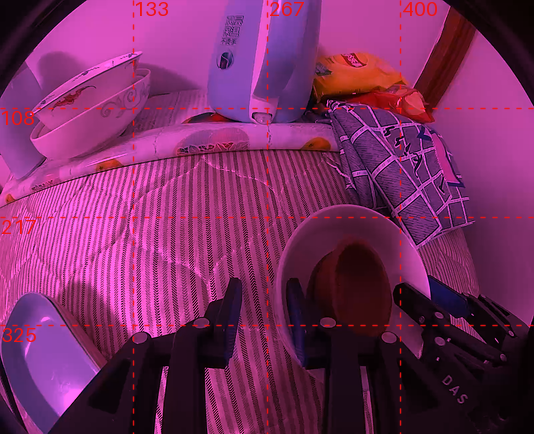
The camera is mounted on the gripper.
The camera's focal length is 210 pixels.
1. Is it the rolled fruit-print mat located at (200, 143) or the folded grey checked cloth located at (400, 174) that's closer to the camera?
the folded grey checked cloth
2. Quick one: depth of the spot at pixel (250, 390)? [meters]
0.120 metres
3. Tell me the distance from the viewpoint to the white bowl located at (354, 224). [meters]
0.134 metres
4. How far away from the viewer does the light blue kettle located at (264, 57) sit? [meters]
0.121 metres
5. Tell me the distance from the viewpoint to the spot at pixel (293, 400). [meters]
0.119 metres
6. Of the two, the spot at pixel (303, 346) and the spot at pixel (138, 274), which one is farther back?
the spot at pixel (138, 274)
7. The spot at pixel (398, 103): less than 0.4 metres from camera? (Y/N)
Y
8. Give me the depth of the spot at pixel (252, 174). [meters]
0.206 metres
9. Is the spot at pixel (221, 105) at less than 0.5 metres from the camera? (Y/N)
Y
